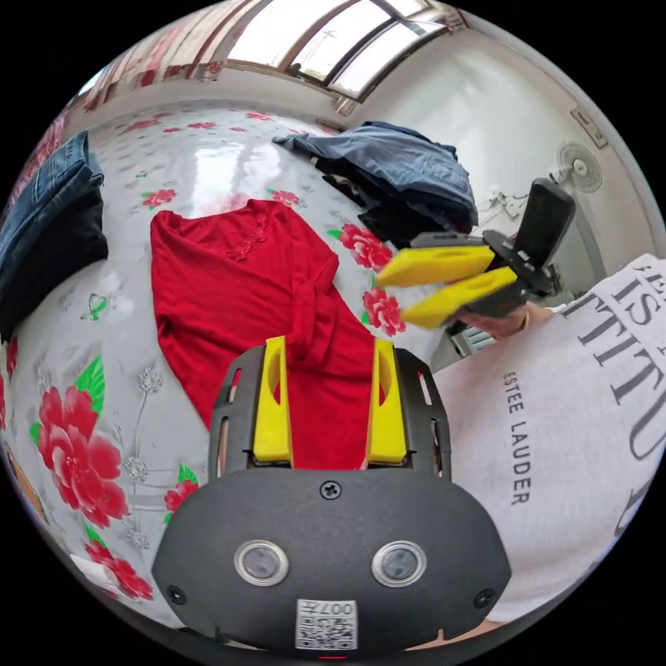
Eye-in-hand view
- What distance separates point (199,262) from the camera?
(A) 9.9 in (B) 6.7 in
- A
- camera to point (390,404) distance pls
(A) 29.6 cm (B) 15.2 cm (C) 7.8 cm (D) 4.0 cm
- C
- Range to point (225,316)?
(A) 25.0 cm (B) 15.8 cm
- A
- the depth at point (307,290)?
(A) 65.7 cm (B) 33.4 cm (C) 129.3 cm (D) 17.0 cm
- B
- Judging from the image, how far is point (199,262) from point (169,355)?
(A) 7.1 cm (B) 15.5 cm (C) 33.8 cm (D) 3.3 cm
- B
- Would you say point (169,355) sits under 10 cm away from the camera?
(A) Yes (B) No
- B
